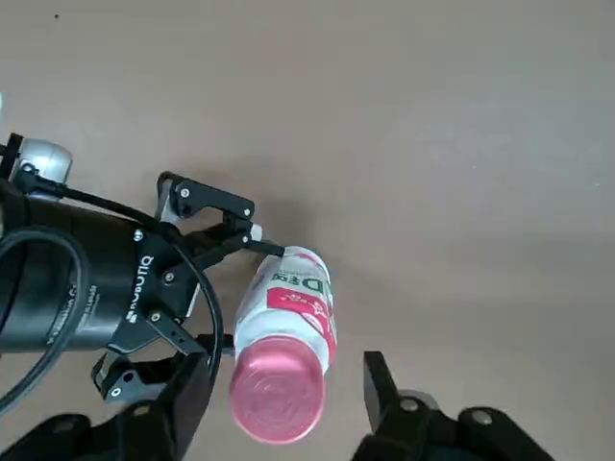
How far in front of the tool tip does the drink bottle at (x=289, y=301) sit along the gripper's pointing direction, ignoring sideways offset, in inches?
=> 1.4in
